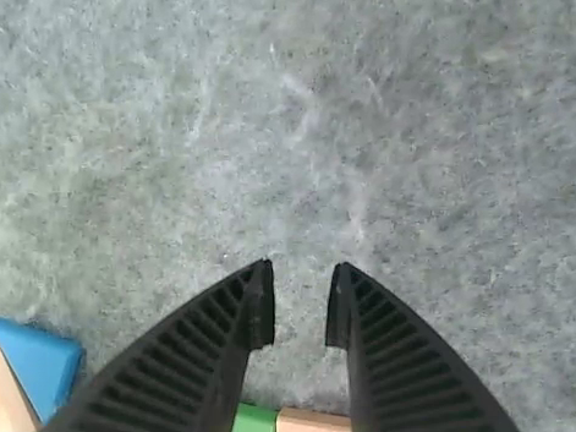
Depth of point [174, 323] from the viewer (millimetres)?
106

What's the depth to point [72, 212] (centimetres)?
21.4

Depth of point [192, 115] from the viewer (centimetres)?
19.6

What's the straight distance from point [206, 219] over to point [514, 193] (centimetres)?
10.5

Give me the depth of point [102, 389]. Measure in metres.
0.090

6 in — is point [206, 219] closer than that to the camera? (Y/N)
N

